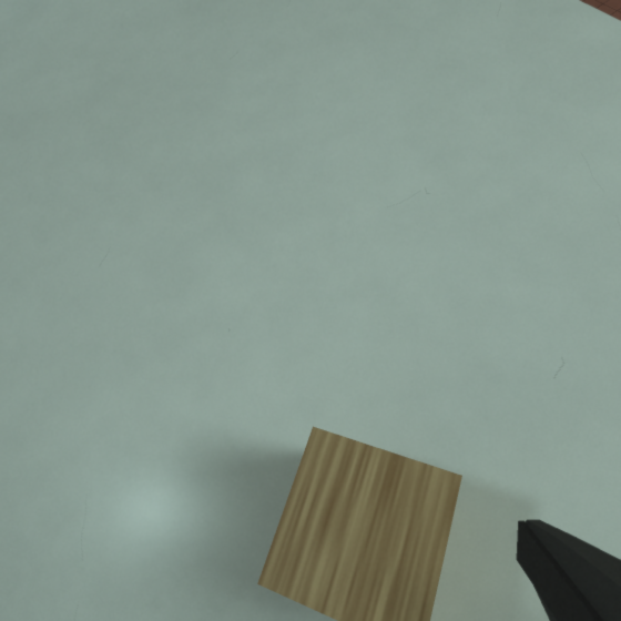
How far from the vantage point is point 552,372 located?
0.256m

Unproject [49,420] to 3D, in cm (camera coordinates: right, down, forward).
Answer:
(-16.3, 6.9, 29.8)

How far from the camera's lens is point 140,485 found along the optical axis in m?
0.269

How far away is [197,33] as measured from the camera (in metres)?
0.455

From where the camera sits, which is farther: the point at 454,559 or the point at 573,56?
the point at 573,56

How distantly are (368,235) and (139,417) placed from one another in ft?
0.604

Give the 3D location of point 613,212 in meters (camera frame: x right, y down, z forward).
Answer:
(0.185, -0.060, 0.291)

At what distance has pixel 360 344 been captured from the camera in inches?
11.13

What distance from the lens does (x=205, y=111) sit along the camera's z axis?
1.320 feet

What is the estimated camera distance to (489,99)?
1.150ft

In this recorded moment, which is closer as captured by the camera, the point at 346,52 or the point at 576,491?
the point at 576,491

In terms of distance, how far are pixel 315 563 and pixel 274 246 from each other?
0.204m

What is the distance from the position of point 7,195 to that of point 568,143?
1.426ft

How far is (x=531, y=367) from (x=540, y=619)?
11.7 centimetres

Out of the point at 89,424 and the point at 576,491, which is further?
the point at 89,424

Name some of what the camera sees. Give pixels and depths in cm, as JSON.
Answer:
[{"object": "block", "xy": [362, 532], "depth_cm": 18.1}]

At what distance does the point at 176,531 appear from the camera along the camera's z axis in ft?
0.834

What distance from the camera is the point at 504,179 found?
317mm
